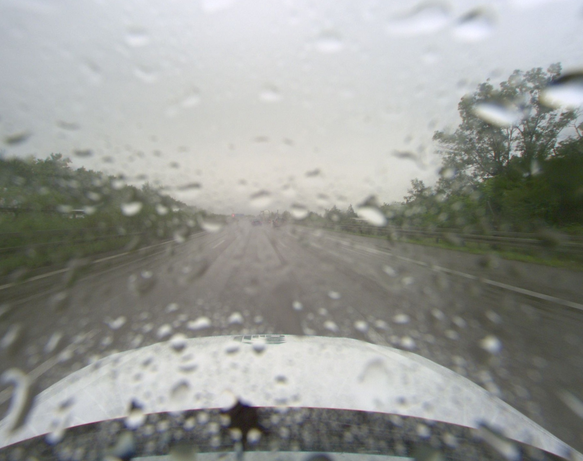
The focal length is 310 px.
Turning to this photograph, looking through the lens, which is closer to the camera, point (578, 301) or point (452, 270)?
point (578, 301)

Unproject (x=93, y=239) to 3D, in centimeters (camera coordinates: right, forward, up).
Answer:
(-894, 1313, -38)

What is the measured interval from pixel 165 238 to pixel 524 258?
20078mm

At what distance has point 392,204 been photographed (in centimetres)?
3206

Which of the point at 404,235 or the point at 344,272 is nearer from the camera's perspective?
the point at 344,272

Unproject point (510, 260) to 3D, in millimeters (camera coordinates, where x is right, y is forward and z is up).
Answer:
(7223, 11643, -944)

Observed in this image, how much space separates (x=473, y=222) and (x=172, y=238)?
21.4m

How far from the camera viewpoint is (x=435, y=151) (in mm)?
42678

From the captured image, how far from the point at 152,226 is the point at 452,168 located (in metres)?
36.8

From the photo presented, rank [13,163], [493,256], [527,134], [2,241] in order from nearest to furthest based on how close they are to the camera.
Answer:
[2,241] < [493,256] < [13,163] < [527,134]

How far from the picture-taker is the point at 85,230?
12.8m

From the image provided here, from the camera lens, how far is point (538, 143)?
38.9m

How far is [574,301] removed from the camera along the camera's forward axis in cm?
633

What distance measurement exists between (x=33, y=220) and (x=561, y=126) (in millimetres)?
46174

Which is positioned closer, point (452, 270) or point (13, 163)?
point (452, 270)

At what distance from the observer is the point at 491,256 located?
40.8ft

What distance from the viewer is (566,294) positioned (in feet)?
22.5

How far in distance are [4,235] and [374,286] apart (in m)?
11.0

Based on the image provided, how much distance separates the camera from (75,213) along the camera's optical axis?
14113 millimetres

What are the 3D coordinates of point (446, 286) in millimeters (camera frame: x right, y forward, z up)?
(3283, 7359, -1168)

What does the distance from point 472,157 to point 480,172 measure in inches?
240

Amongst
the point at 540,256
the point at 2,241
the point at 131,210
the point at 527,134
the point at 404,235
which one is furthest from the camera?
the point at 527,134

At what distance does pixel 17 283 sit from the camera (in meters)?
8.02
